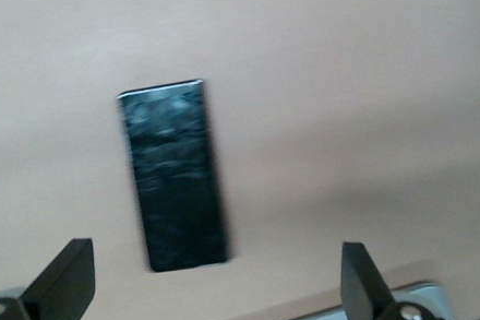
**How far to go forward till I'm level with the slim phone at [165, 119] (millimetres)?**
Looking down the gripper's axis, the fingertips are behind the slim phone at [165, 119] by 201 millimetres.

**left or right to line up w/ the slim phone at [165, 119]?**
To grasp the slim phone at [165, 119], the jaws have to slide left.

